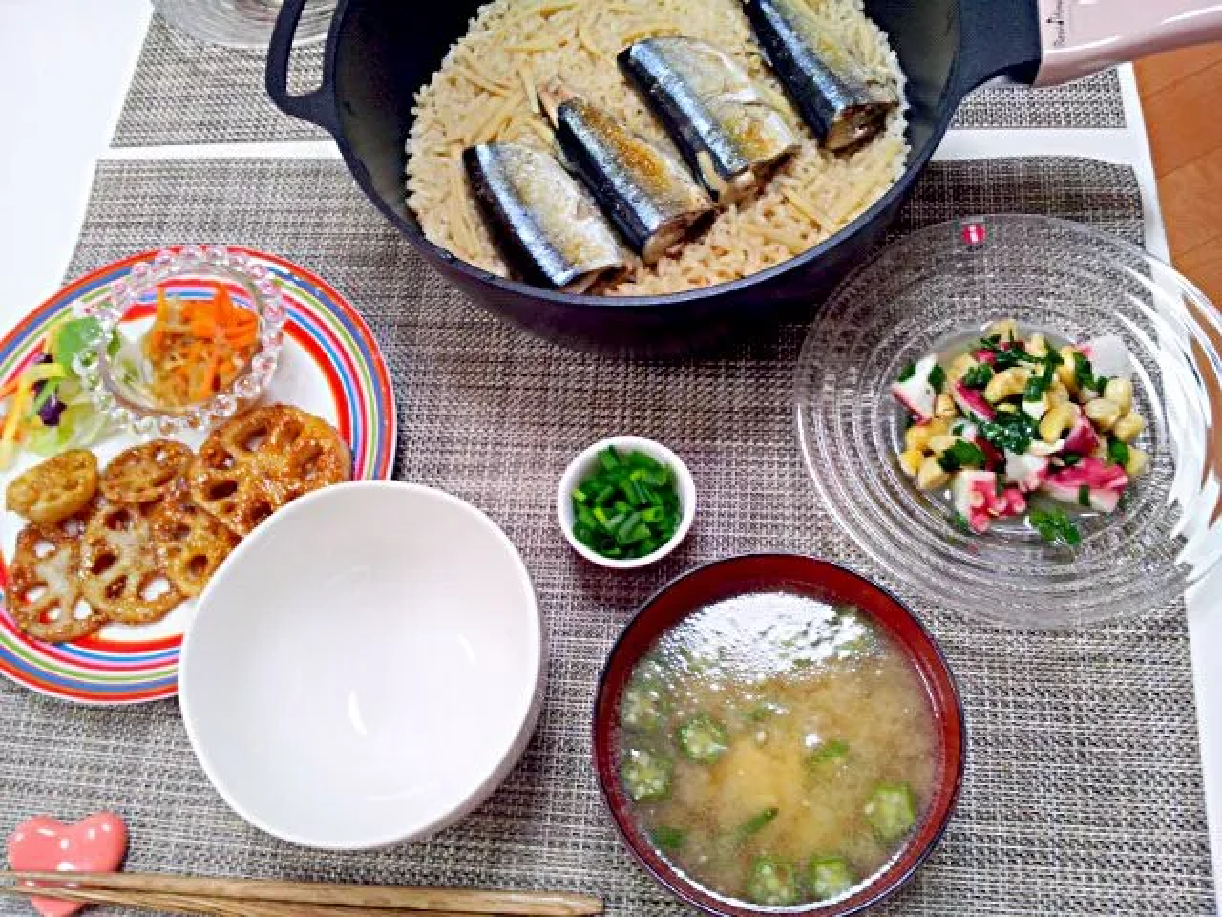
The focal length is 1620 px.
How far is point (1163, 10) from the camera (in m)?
0.517
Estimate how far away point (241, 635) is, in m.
0.518
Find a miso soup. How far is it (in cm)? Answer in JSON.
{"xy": [778, 749], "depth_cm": 50.2}
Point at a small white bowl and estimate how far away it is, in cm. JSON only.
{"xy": [363, 665], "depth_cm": 53.7}
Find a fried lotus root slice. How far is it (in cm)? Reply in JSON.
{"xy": [266, 465], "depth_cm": 55.9}
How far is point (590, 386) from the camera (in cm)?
58.6
